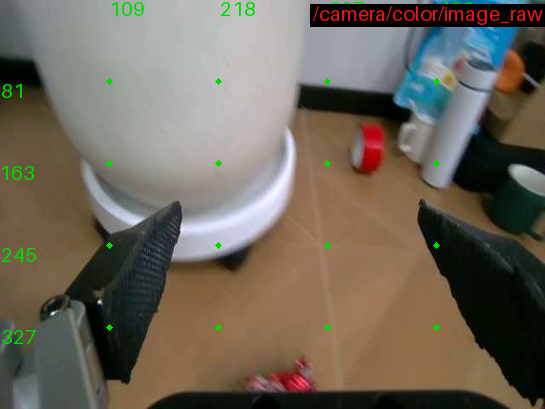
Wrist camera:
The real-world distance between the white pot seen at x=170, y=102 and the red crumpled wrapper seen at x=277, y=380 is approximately 28.5 centimetres.
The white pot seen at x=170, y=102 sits 29.8 centimetres from the camera.
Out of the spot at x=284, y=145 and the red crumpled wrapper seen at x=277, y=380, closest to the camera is the red crumpled wrapper seen at x=277, y=380.
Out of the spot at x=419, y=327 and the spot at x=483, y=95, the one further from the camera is the spot at x=483, y=95.
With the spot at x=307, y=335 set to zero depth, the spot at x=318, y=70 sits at 38.9 centimetres.
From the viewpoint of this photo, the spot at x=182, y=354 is 40.4 centimetres away.
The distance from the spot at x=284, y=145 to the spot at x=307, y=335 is 26.5 centimetres.
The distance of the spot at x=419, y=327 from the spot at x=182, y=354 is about 38.4 centimetres.
